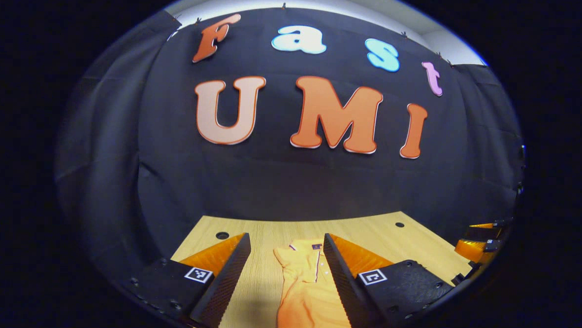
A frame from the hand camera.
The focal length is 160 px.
Of pixel x=374, y=196 and pixel x=288, y=52, which sits deeper in the scene?
Answer:
pixel x=374, y=196
Of pixel x=202, y=84 and pixel x=358, y=212, which sits deeper in the scene?
Answer:
pixel x=358, y=212
distance from camera to pixel x=170, y=190? Answer in inches. Round it. Just the number.
Answer:
23
